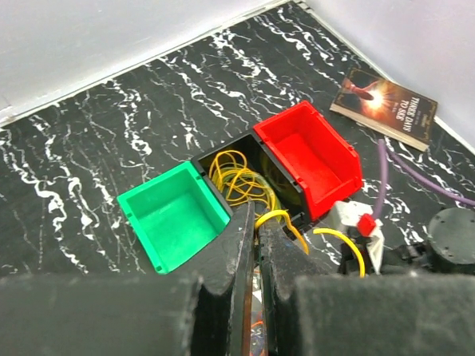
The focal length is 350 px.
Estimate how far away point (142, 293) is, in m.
0.032
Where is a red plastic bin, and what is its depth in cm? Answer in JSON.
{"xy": [313, 152], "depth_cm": 66.4}
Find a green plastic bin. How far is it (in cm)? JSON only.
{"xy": [174, 211], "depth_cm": 57.5}
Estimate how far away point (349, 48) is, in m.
0.829
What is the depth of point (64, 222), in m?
0.547
